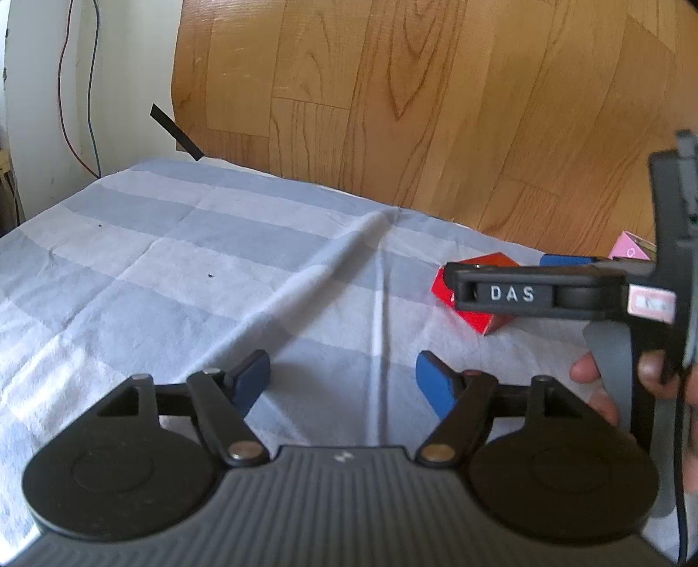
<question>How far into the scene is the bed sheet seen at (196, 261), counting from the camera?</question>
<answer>9.1 in from the camera.</answer>
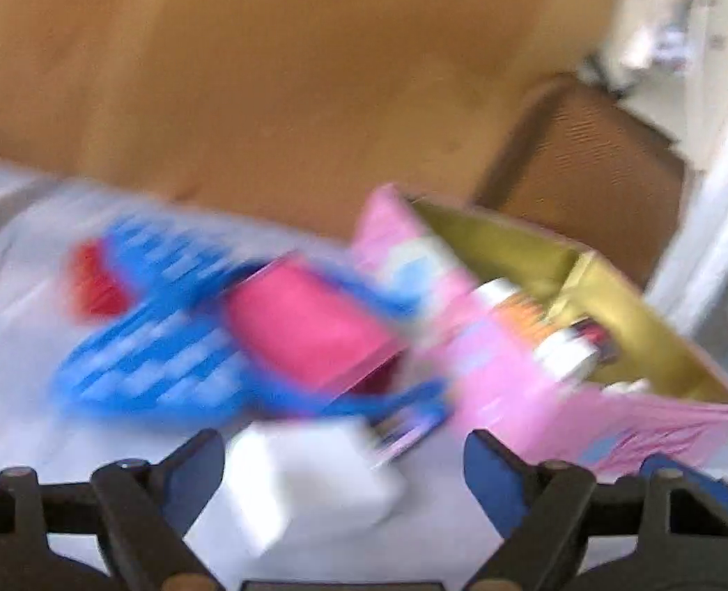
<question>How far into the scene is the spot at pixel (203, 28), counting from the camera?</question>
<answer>15.2 in from the camera.</answer>
